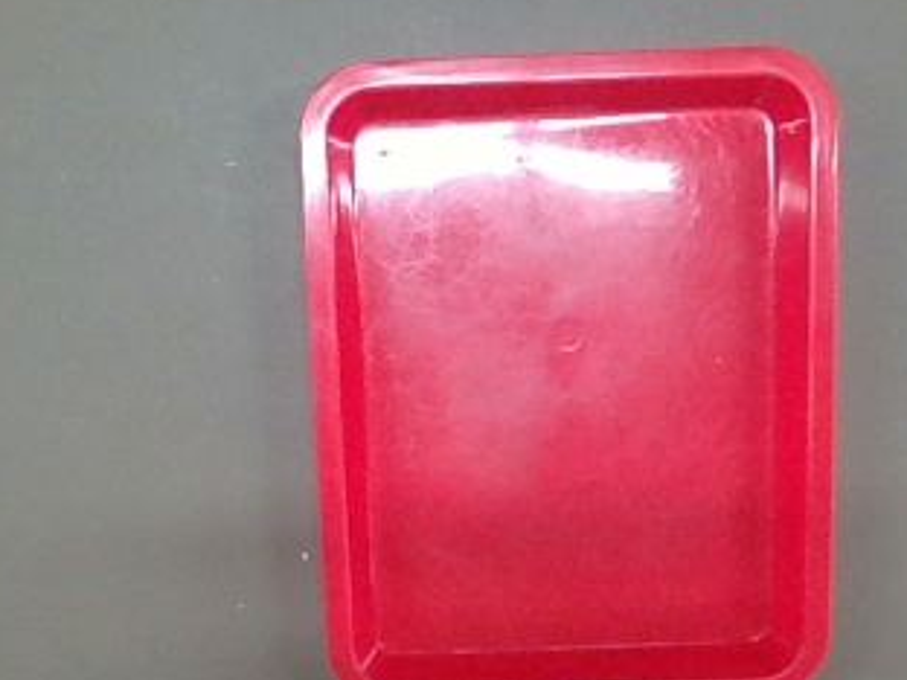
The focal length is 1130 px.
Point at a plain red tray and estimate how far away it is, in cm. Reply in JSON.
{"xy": [571, 251], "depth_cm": 58.7}
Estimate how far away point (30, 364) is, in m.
0.604
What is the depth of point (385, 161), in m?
0.581
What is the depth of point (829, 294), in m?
0.567
